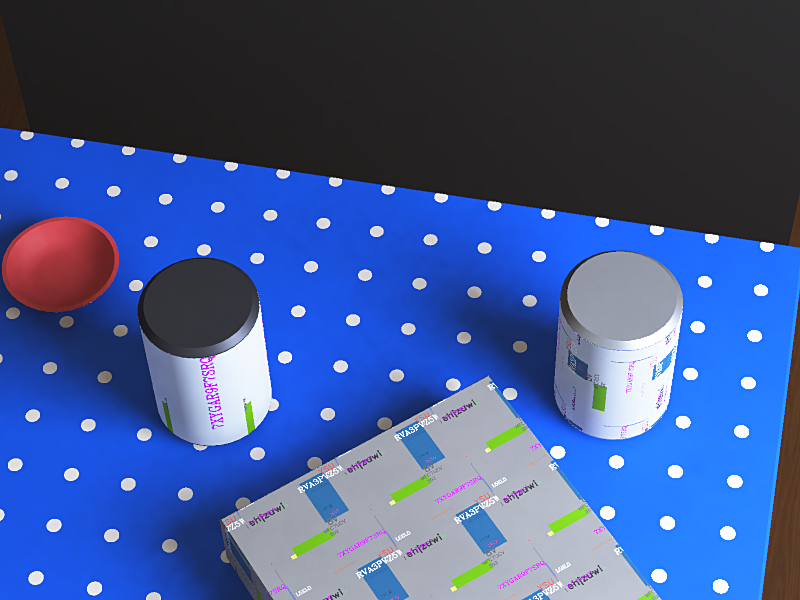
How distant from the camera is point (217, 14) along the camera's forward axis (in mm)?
1877

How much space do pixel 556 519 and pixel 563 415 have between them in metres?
0.11

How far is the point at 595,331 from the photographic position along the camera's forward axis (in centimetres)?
126.8

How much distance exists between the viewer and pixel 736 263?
143.0cm

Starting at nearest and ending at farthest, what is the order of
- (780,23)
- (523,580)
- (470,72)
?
(523,580)
(780,23)
(470,72)

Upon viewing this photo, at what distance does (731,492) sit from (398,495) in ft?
0.70

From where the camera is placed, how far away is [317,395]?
137.7cm

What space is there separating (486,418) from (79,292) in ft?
0.99

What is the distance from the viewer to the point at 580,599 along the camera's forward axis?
48.61 inches

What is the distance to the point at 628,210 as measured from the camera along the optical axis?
1.98 m

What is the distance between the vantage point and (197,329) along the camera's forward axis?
1.27 metres

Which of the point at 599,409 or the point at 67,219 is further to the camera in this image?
the point at 67,219

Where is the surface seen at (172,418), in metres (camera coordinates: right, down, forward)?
(-0.143, 0.075, 1.340)

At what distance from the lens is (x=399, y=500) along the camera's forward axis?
127.5cm

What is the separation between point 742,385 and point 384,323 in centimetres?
23.7

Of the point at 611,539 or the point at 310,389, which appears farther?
the point at 310,389

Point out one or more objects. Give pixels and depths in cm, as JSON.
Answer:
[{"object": "can", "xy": [616, 344], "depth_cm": 126.4}]

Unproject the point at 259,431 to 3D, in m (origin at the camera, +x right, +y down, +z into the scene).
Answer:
(-0.090, 0.084, 1.362)
